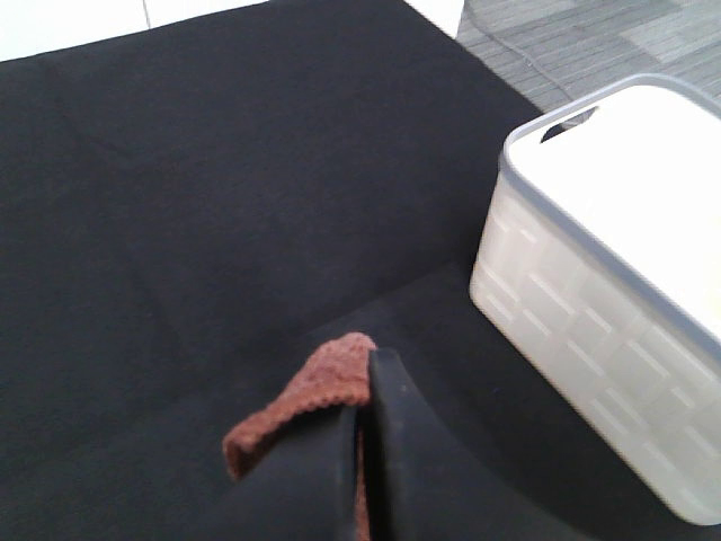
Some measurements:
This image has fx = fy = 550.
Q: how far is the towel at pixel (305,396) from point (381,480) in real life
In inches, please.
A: Around 0.7 inches.
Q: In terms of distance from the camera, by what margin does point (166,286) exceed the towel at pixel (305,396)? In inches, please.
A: Around 20.1 inches deeper.
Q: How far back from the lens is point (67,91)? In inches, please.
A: The depth is 31.3 inches.
